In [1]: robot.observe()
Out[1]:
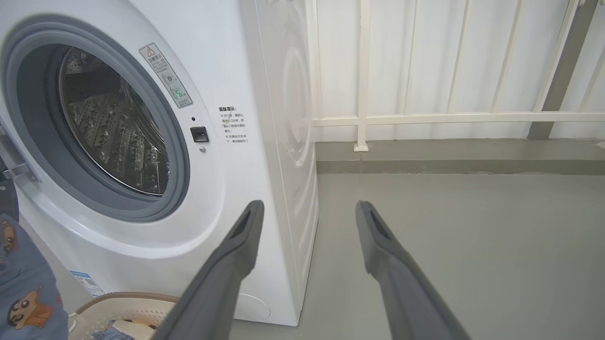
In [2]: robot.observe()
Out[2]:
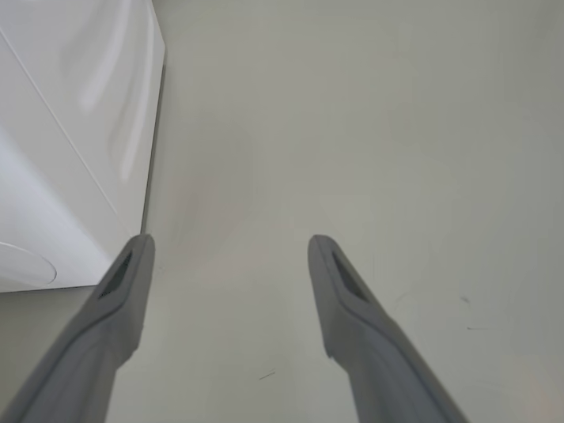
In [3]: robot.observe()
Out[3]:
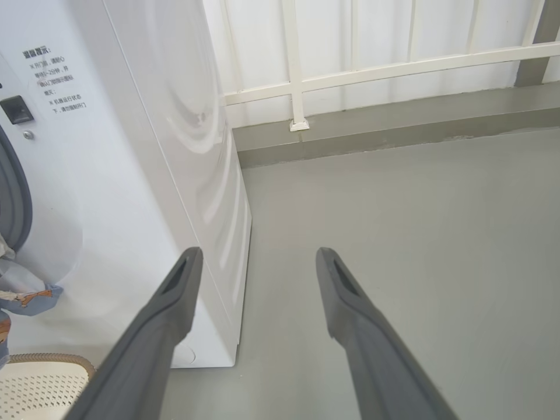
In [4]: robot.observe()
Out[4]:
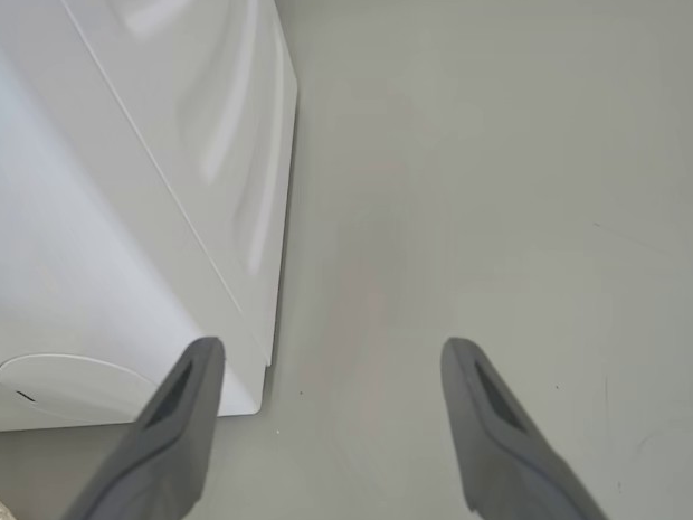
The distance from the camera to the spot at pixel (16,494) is 395 mm.
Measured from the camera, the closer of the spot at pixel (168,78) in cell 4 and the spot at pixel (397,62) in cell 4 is the spot at pixel (168,78) in cell 4.
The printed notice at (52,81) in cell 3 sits 187 mm from the camera.
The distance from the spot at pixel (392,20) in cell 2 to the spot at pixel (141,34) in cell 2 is 362 mm.
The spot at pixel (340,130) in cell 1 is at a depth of 1135 mm.
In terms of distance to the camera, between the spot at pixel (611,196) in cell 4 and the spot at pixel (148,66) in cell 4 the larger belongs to the spot at pixel (611,196) in cell 4.
